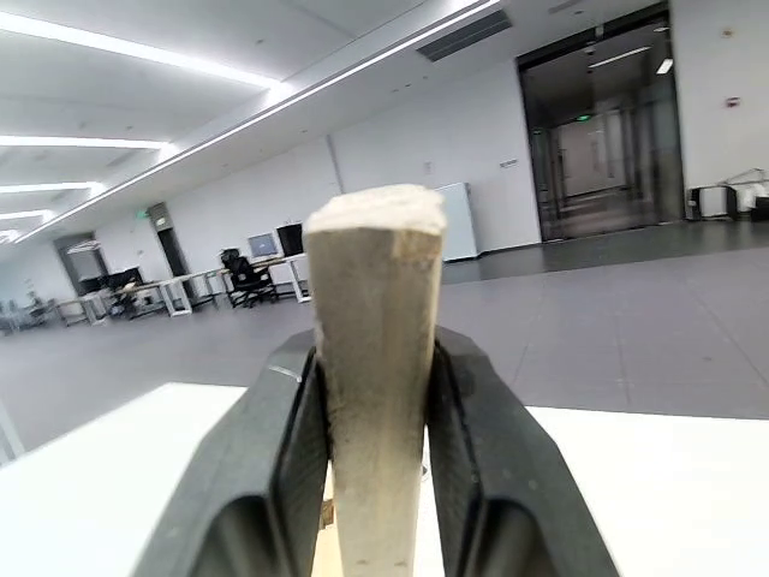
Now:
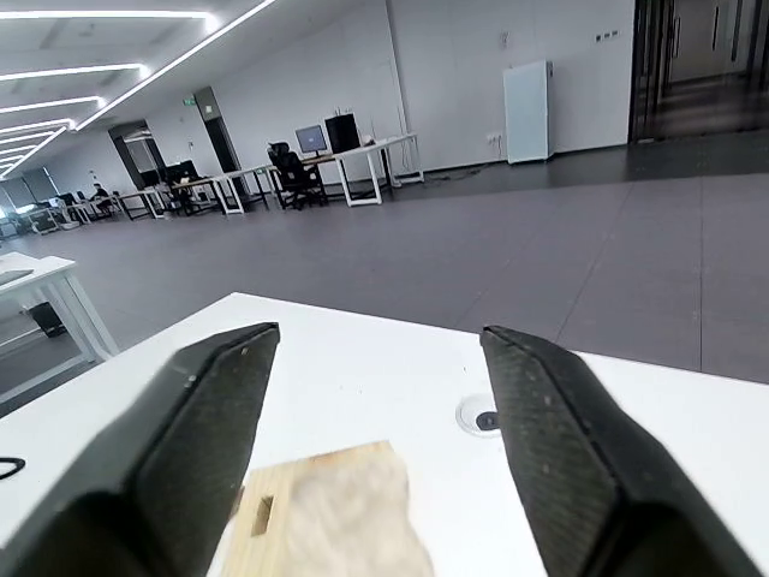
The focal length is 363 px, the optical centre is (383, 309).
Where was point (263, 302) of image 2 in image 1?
[202, 389]
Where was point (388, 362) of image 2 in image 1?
hidden
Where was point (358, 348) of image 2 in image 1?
hidden
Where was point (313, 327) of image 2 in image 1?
hidden
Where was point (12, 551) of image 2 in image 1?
on the gripper
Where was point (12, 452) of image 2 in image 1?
out of view
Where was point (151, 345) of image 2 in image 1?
[69, 443]
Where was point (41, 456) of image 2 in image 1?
out of view
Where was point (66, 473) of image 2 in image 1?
on the gripper
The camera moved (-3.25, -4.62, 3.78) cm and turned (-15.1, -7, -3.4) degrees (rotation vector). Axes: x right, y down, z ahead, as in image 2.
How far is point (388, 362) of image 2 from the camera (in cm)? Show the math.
Match in image 1: hidden, so can't triangulate
Depth: about 48.6 cm
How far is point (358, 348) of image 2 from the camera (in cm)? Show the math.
Match in image 1: hidden, so can't triangulate
Depth: about 53.6 cm
